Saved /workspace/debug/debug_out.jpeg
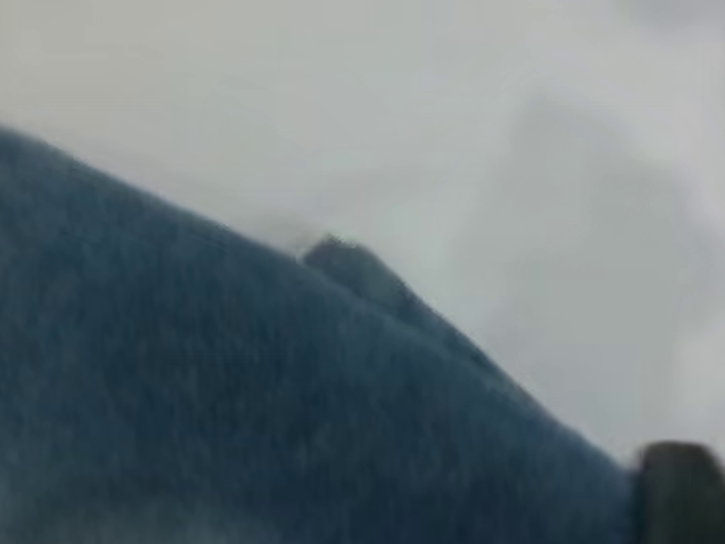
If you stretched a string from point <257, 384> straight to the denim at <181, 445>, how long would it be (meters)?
0.019
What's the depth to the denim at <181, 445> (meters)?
0.236
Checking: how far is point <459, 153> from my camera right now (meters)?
0.281
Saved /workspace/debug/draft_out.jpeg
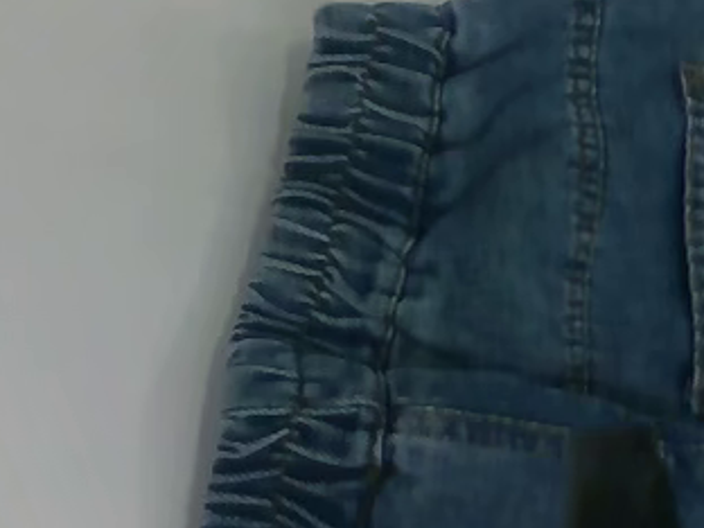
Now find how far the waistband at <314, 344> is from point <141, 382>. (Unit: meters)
0.047
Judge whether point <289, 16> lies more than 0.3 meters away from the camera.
Yes.
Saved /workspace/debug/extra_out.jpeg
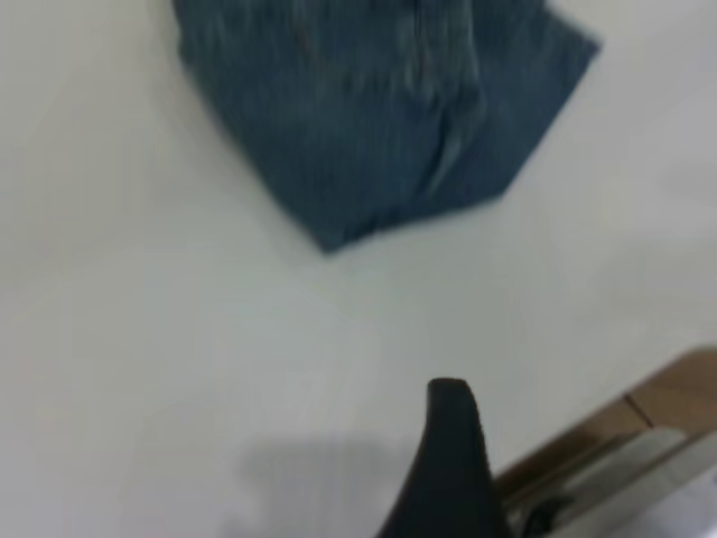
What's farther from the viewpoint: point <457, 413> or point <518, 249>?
point <518, 249>
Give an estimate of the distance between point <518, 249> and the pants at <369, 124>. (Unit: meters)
0.152
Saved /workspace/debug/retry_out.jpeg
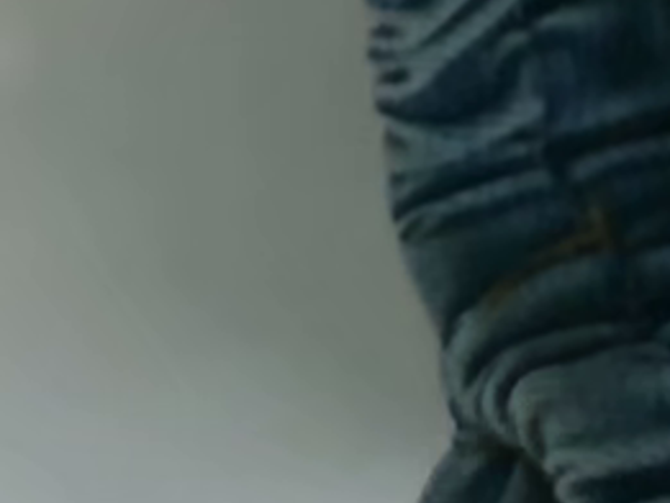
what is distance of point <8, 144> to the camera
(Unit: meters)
0.213
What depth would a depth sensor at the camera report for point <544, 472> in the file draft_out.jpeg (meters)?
0.365
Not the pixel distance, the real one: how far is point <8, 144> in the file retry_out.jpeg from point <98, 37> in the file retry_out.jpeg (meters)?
0.019
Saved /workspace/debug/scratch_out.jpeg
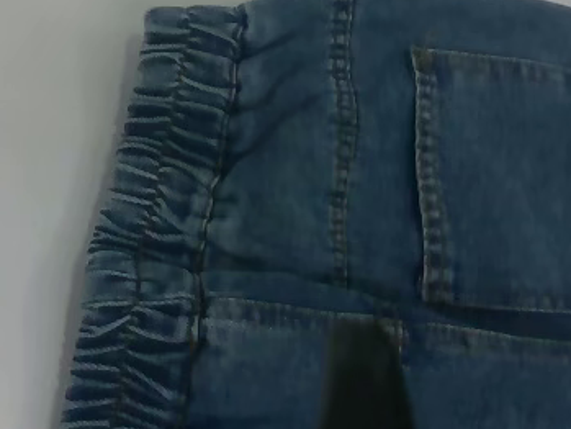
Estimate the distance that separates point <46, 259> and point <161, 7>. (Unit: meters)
0.111
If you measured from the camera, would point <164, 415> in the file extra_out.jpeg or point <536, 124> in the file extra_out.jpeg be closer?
point <164, 415> in the file extra_out.jpeg
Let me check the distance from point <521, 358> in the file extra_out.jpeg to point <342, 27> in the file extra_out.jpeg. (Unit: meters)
0.292
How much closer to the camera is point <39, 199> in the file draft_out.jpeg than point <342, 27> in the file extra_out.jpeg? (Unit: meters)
0.153
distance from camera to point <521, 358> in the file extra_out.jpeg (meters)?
0.525
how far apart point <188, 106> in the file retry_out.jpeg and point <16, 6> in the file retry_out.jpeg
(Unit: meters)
0.027
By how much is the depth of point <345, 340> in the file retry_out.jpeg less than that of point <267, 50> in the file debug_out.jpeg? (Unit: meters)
0.053
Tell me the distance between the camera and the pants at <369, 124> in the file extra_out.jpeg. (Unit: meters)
0.525
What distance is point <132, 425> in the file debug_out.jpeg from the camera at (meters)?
0.237
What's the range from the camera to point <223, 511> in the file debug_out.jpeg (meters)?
0.233
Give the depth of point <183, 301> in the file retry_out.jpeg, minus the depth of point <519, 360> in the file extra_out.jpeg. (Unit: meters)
-0.300
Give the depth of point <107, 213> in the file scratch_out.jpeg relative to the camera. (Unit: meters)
0.370
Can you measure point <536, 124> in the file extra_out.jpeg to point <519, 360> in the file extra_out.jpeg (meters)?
0.192
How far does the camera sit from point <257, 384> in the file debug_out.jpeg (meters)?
0.242
